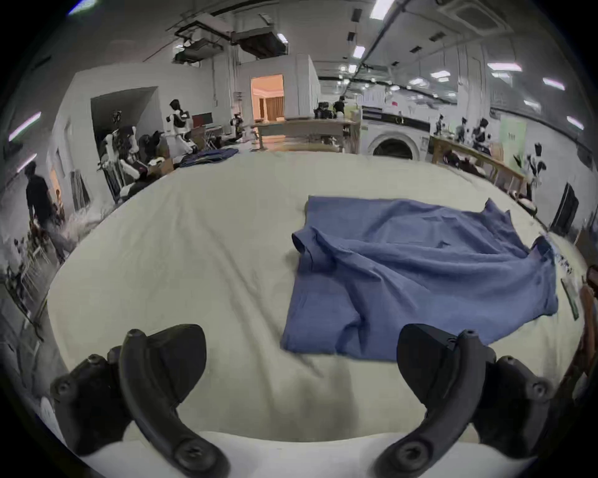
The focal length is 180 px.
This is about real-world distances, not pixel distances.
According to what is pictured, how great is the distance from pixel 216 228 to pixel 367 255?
9.92 inches

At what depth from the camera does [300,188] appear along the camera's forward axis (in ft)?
1.395

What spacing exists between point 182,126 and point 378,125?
340.7cm

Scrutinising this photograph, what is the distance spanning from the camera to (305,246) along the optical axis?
0.205m

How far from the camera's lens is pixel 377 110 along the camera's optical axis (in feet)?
3.200

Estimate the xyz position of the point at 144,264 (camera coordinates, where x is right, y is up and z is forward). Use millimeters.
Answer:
(-262, -42, 224)

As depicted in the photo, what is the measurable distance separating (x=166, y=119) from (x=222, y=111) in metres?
2.865

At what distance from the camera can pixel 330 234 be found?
0.260 metres

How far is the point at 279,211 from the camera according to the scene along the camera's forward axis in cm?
33.6

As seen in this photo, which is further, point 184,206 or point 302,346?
point 184,206

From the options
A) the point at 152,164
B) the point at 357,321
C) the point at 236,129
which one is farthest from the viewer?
the point at 236,129

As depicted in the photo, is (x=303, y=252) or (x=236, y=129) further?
(x=236, y=129)

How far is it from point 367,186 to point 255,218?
0.302 m

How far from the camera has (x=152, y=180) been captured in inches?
73.67

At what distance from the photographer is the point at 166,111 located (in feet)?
8.931

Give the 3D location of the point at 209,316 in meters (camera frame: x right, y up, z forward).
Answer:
(-0.098, -0.084, 0.167)

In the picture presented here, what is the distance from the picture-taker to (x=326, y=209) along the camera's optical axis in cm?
31.3

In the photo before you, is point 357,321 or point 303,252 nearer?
point 357,321

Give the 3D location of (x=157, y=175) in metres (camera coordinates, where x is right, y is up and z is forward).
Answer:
(-2.116, 0.962, 1.988)

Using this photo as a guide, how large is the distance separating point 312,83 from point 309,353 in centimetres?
704.5

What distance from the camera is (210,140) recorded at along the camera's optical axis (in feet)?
11.174

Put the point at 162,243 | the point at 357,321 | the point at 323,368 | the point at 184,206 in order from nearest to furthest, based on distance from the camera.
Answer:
the point at 323,368
the point at 357,321
the point at 162,243
the point at 184,206

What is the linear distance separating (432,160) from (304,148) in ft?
4.050
